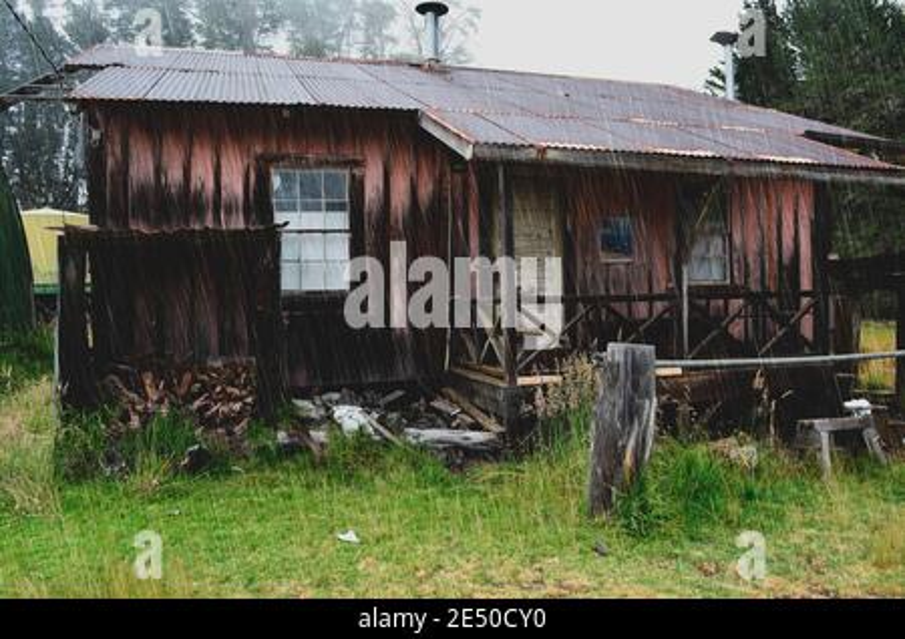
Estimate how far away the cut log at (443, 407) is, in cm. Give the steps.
Edge pixels: (431, 400), (460, 414)
Actual size ≈ 37.6 cm
Apparent size = √((460 - 431)² + (414 - 400)²) = 32 px
Focal length ≈ 770 px
Distance = focal length × actual size / apparent size = 770 × 37.6 / 32 = 904.8 cm
